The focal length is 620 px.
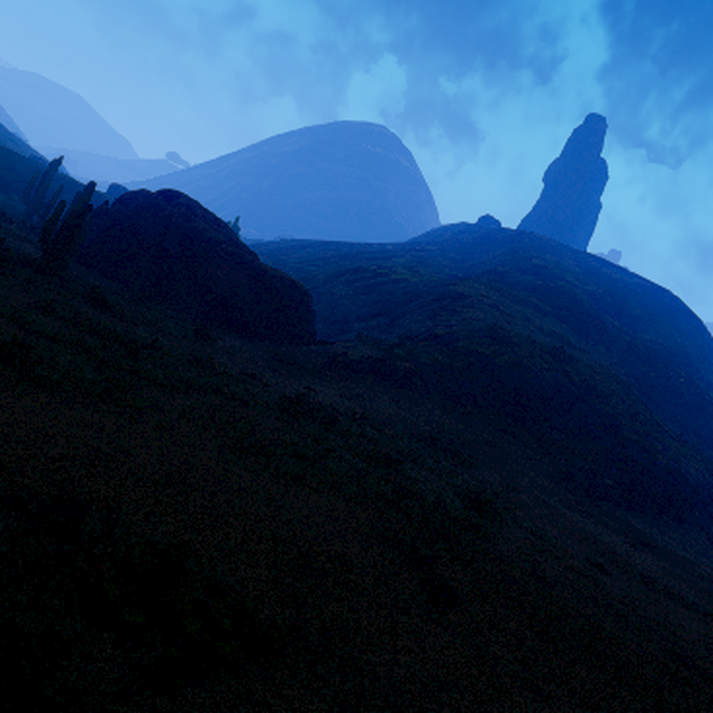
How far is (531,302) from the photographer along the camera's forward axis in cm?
5540

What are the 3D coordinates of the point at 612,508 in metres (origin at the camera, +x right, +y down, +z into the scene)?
(10.75, 6.36, 25.47)

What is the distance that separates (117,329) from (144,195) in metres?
16.9

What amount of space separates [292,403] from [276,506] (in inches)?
277

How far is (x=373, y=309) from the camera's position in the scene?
49.0 metres

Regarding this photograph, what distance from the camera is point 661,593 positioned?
13041 mm

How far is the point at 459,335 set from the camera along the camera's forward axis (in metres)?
34.5

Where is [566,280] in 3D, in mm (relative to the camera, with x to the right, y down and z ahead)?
(22396, -8041, 63792)

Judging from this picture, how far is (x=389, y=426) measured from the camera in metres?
20.2

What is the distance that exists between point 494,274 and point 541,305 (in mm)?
7880

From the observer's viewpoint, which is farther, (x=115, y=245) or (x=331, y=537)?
(x=115, y=245)

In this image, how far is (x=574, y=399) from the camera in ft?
105

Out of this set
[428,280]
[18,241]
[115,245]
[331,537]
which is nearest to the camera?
[331,537]

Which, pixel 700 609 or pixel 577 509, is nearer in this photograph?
pixel 700 609

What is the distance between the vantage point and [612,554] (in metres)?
15.2

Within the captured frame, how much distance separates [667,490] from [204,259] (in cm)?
2388

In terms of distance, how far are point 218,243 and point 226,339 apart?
20.5 feet

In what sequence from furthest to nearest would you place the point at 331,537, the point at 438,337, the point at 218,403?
1. the point at 438,337
2. the point at 218,403
3. the point at 331,537

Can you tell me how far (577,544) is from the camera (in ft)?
47.4

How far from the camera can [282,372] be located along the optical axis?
72.0ft

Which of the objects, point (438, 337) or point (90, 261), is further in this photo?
point (438, 337)

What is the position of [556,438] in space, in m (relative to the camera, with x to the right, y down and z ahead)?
(8.99, 3.67, 27.36)

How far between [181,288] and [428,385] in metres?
11.4
